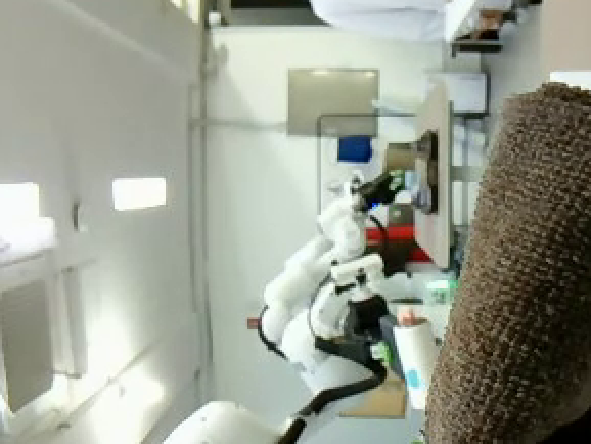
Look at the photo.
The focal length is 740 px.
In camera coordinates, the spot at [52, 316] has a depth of 134 in.
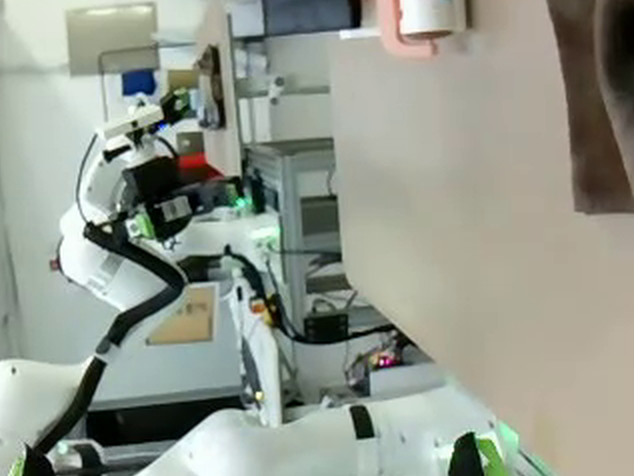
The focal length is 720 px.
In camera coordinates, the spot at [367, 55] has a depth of 34 in.
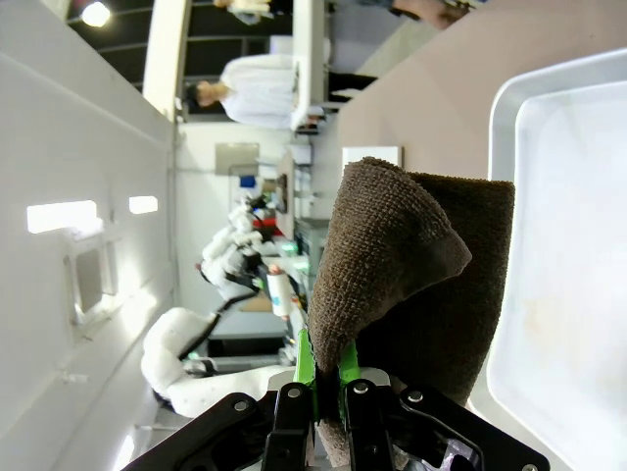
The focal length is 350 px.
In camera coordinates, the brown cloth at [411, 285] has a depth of 5 in.
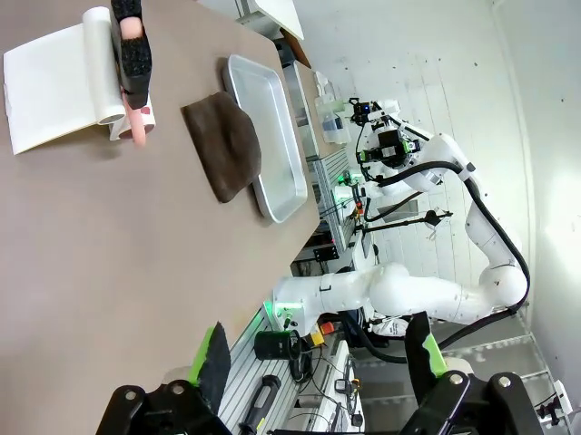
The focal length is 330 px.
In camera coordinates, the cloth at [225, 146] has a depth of 21 in.
